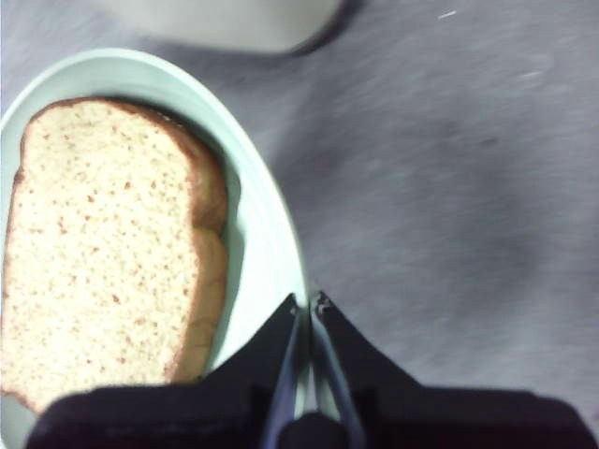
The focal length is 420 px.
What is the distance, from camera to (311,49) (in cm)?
34.3

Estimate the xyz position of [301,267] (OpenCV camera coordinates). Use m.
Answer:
(-0.002, 0.014, 0.127)

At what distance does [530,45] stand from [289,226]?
23.5 cm

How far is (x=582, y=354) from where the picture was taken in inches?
8.95

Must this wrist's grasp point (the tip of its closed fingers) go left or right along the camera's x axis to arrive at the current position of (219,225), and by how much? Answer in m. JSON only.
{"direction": "left", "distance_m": 0.035}

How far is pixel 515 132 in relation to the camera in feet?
0.869

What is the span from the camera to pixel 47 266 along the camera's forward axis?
191 millimetres

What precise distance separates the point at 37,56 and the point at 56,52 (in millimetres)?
39

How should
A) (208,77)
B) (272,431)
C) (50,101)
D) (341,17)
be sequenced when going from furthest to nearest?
(208,77) > (341,17) > (50,101) > (272,431)

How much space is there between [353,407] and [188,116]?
0.132m

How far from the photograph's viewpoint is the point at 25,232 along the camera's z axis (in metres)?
0.195

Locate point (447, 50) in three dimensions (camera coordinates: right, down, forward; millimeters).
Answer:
(98, -120, 295)

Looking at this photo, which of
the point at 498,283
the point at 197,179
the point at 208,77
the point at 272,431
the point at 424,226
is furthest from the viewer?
the point at 208,77

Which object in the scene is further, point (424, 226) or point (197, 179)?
point (424, 226)

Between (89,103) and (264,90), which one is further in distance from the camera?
(264,90)

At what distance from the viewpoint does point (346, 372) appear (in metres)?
0.085

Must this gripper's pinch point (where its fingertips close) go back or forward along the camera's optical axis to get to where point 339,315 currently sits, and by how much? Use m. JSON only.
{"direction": "back", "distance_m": 0.020}

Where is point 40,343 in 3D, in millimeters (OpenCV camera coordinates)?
(-121, 55, 193)

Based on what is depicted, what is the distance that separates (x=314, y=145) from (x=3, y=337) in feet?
0.740

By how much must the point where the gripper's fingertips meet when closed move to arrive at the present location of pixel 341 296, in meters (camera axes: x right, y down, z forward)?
(0.024, 0.025, 0.158)

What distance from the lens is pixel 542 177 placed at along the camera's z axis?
25.3 cm

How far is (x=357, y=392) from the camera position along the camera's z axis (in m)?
0.074

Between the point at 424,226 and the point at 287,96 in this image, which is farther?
the point at 287,96

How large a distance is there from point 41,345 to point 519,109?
294 millimetres

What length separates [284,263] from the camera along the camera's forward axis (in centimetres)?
14.8

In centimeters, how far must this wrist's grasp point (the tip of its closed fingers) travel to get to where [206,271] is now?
4.8

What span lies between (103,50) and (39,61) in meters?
0.456
